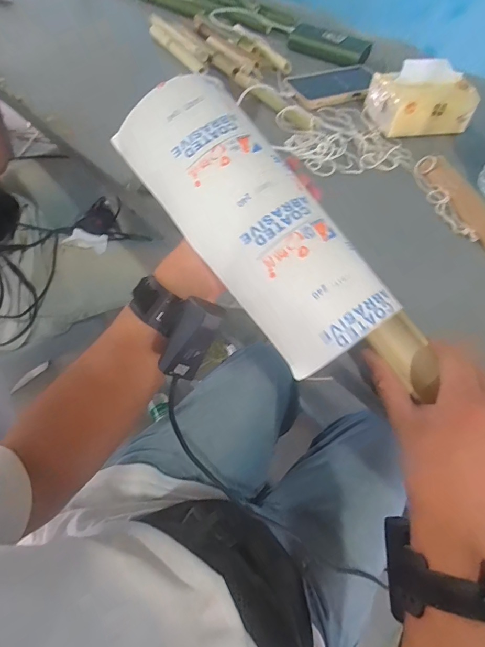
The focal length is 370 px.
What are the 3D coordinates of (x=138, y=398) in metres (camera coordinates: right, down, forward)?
(-0.093, 0.067, 0.335)

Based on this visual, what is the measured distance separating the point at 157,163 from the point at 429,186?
0.357m

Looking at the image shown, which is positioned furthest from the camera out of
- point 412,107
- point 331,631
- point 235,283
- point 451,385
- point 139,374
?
point 412,107

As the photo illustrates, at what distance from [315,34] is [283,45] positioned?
2.34 inches

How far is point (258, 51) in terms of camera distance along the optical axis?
2.107 feet

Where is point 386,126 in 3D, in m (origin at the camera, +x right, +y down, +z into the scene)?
(0.206, -0.281, 0.536)

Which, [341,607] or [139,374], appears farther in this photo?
[341,607]

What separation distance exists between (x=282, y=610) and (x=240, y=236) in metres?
0.319

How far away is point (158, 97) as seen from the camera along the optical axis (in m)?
0.324

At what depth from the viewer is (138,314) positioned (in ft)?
1.071

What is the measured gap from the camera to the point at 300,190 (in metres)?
0.307

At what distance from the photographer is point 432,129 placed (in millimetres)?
541

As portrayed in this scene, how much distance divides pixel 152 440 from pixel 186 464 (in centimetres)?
6.2

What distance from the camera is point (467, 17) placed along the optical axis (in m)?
1.081

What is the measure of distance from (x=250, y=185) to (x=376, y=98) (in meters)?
0.373

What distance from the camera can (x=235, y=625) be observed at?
28.0 cm

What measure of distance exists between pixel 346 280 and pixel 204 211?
12.9cm

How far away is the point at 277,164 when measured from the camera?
31.7 cm

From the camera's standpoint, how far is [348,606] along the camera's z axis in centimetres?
44.8

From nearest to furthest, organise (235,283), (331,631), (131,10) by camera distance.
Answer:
1. (235,283)
2. (331,631)
3. (131,10)

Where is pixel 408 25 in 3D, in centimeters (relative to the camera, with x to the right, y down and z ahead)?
(52.0, -92.9, 117.2)

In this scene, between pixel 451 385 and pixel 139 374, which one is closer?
pixel 451 385

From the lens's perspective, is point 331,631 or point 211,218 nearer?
point 211,218
